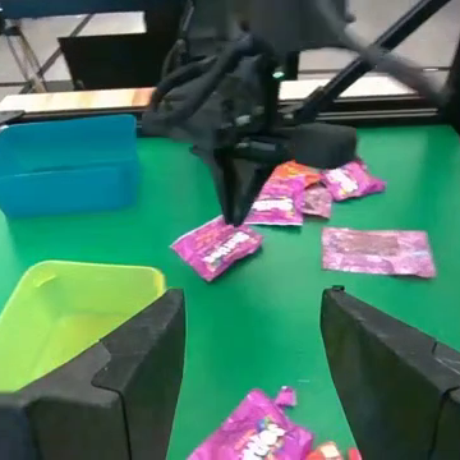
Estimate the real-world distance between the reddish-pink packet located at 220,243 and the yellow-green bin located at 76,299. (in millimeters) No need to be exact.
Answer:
161
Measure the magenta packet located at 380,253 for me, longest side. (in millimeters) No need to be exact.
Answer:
111
